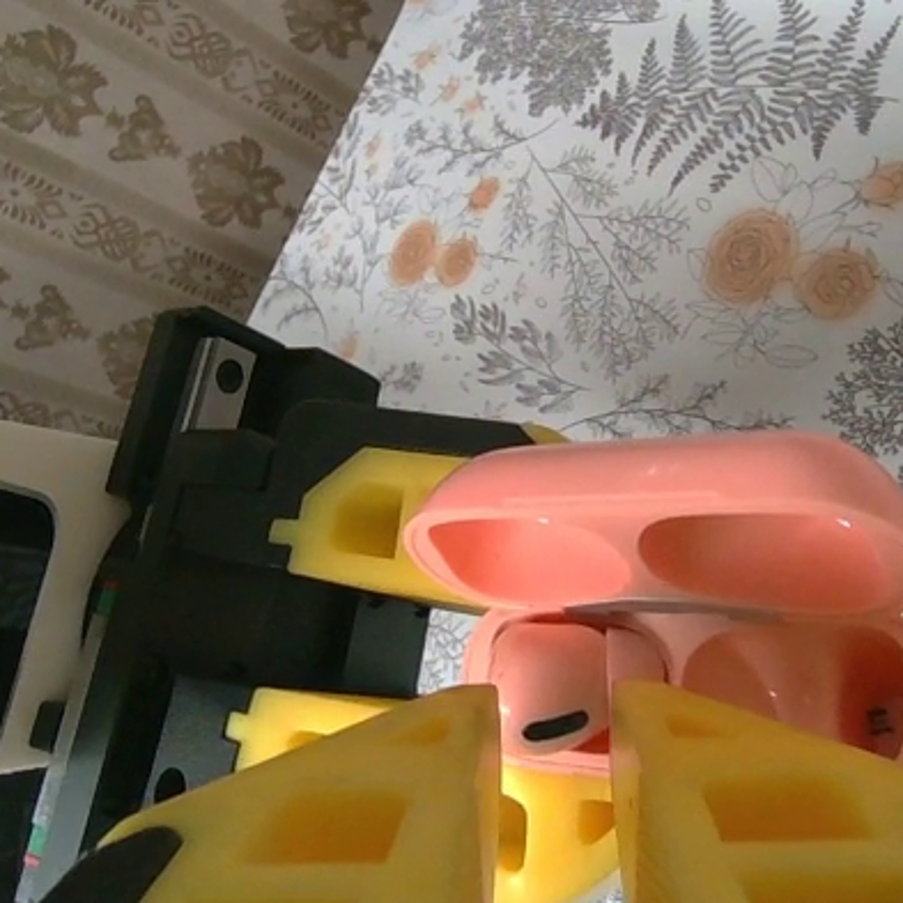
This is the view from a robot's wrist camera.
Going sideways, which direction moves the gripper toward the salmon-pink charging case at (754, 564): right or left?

right

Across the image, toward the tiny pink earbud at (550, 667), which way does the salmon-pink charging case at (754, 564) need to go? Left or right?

left

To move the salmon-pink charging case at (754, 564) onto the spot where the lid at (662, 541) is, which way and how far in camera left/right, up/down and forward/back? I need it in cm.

1 centimeter left, 0 centimeters up and 0 centimeters back

